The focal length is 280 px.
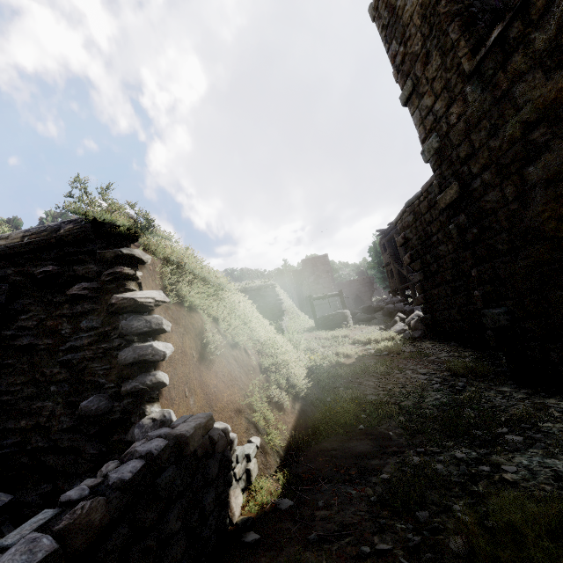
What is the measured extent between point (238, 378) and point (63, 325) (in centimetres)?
202

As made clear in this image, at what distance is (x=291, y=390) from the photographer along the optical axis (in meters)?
4.53

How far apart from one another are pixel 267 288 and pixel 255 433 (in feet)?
46.8

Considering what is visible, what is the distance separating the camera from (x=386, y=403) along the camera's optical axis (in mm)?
5148

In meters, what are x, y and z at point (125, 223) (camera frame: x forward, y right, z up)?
(2.80, -1.55, 0.58)

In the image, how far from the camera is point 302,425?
13.6 ft

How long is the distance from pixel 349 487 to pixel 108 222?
345 cm

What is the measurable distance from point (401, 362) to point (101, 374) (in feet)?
23.6

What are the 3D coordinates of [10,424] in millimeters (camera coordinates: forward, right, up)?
(2518, -2419, -1278)

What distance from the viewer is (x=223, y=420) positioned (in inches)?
121

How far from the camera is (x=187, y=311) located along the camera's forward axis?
3.55 meters

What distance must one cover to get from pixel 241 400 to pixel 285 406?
95 cm

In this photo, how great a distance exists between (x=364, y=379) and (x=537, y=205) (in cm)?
462

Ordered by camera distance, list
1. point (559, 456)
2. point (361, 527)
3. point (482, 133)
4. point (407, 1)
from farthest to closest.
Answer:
point (407, 1) → point (482, 133) → point (559, 456) → point (361, 527)

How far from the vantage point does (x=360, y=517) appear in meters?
2.21

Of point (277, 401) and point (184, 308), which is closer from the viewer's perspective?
point (184, 308)

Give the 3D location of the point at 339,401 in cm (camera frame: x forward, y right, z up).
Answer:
(500, 102, -213)

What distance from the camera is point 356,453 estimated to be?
3.42 m

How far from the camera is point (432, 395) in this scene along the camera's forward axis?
17.6 feet

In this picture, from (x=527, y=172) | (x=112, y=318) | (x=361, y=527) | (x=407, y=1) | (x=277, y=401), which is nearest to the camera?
(x=361, y=527)

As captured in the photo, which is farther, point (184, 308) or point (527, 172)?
point (527, 172)

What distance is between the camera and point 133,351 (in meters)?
2.37

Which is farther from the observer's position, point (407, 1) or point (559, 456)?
point (407, 1)
